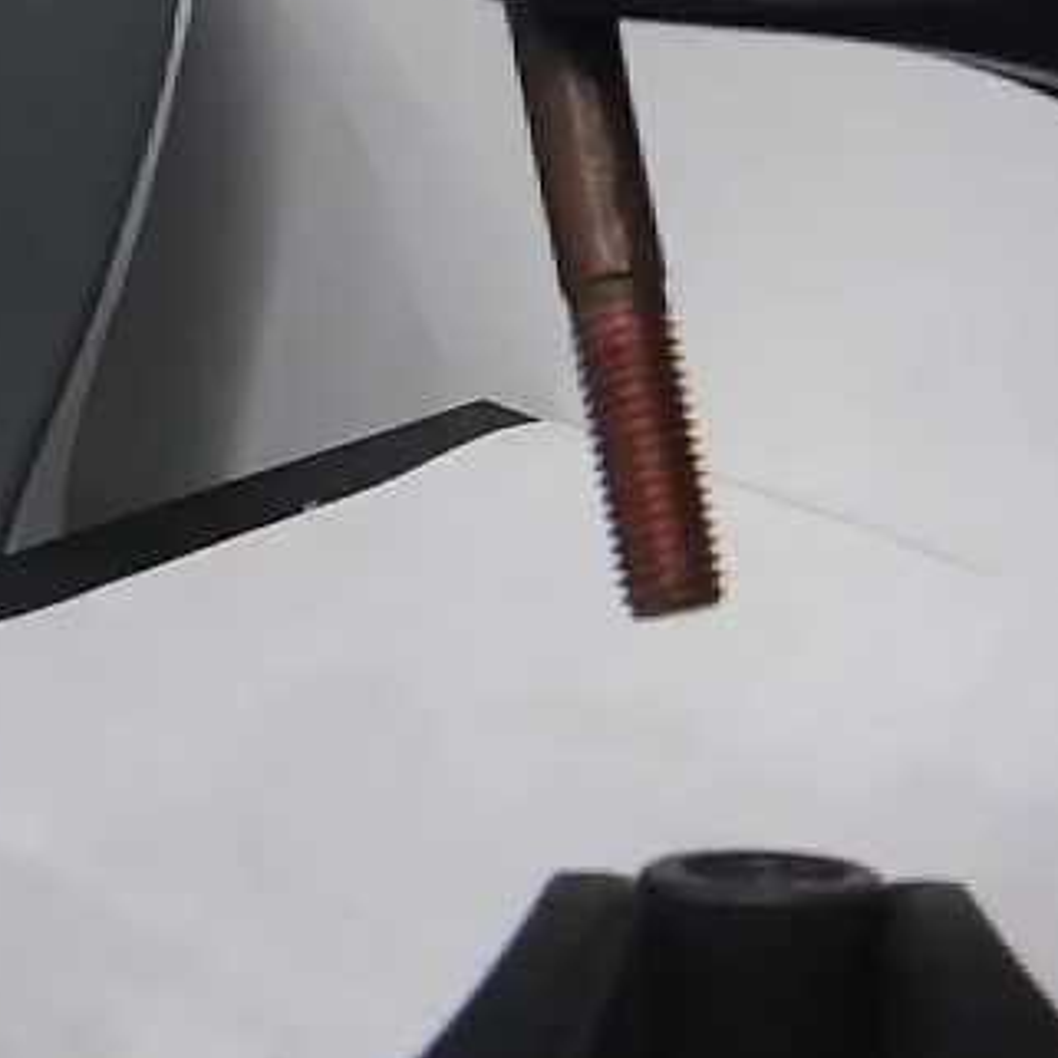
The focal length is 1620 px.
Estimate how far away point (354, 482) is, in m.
0.699
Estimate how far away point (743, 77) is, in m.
0.677
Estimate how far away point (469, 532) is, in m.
0.667
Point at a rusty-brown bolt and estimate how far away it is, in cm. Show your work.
Position in the image: (575, 77)
Edge pixels: (561, 19), (679, 610)
Size in pixels = √((679 - 561)² + (610 - 19)²) = 603 px
Physical size ≈ 4.8 cm
Distance from the camera = focal length · physical size / size in pixels = 1620 · 4.8 / 603 = 12.9 cm
